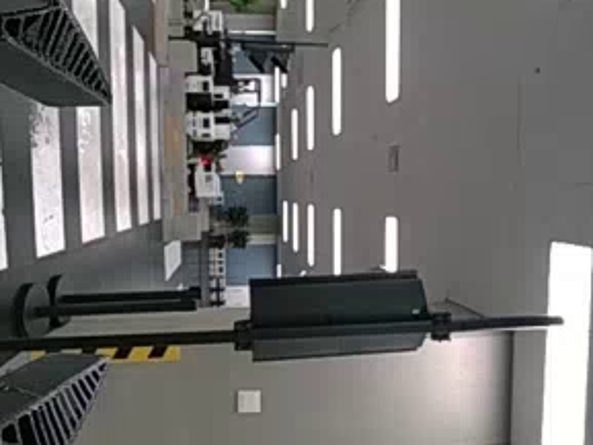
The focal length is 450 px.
[request] In the actual world, the surface at (x=518, y=134) is how far from the surface at (x=52, y=204)?
(A) 610 cm
(B) 277 cm
[reply] (B)
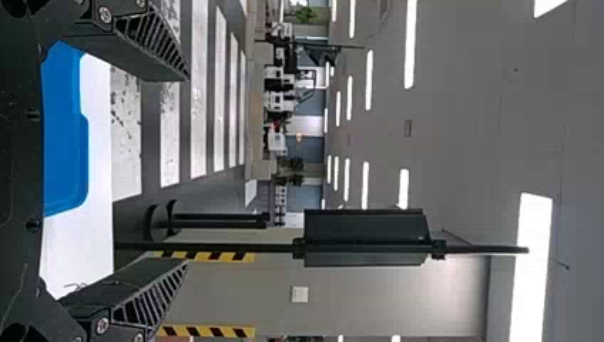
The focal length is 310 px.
[request] In the actual world, the surface at (x=254, y=60) is how far from the surface at (x=158, y=201)?
(A) 502 cm
(B) 823 cm
[reply] (A)
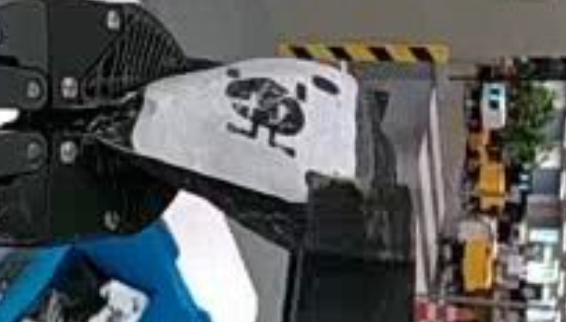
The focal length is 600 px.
[request] In the actual world, the surface at (x=525, y=231) is how far from the surface at (x=484, y=129)?
(A) 101 cm
(B) 164 cm
(C) 266 cm
(D) 432 cm
[reply] (B)
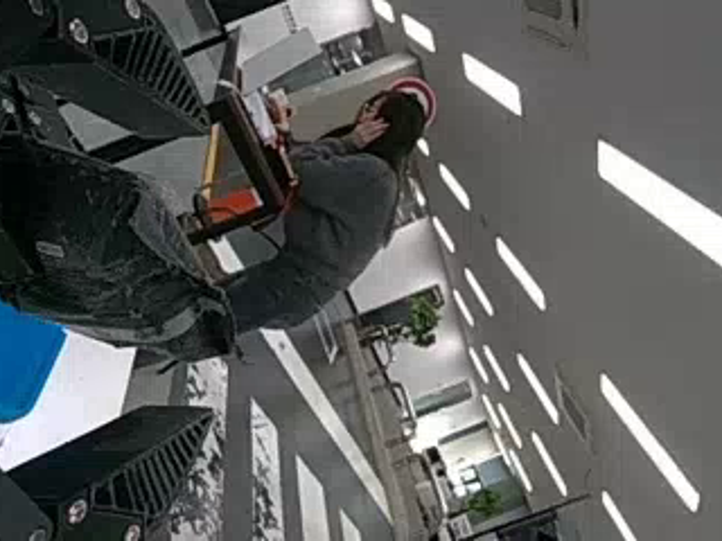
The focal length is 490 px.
[request] In the actual world, the surface at (x=562, y=291) is how far from the surface at (x=635, y=499)?
(A) 237 cm
(B) 145 cm
[reply] (A)
